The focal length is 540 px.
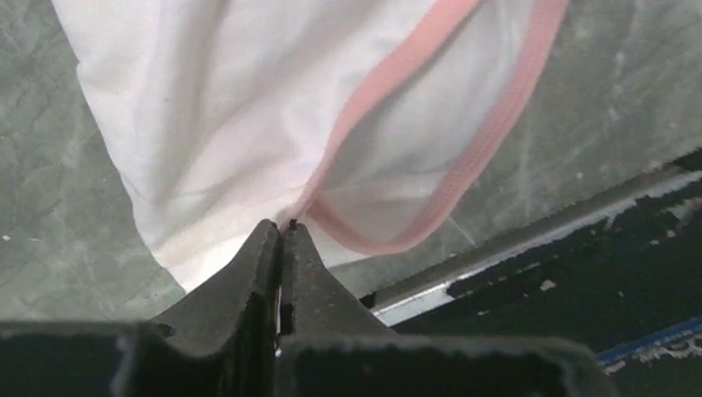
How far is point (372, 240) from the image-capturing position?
0.171 meters

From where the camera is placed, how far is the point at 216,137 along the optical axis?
0.485ft

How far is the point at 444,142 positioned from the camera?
0.160m

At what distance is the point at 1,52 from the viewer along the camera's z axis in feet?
0.456

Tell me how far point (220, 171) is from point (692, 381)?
0.628 ft

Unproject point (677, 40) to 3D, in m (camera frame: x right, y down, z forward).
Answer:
(0.089, -0.044, 0.151)

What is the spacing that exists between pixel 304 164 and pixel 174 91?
0.139ft

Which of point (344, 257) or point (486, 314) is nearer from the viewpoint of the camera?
point (344, 257)

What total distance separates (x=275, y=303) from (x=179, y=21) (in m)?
0.076

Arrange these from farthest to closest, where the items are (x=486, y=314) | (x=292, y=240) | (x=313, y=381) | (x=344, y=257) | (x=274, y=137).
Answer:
(x=486, y=314), (x=344, y=257), (x=274, y=137), (x=292, y=240), (x=313, y=381)

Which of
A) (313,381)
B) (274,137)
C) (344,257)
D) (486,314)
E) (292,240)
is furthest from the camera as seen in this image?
(486,314)

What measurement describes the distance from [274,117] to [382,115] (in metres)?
0.031

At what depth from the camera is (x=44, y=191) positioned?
0.162 meters

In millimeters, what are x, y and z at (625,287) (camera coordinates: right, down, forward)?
(94, 30, 195)

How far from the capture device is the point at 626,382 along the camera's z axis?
21.1 centimetres

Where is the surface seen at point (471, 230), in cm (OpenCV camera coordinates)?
(3.9, 1.0, 17.9)

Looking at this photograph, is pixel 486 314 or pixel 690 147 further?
pixel 486 314

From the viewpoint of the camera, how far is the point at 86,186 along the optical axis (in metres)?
0.162

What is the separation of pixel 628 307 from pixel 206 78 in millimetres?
164

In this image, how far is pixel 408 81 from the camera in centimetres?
14.8

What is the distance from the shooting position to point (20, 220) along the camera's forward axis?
6.56 inches

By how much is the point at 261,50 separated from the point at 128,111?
0.039 m

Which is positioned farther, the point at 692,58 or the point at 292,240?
the point at 692,58
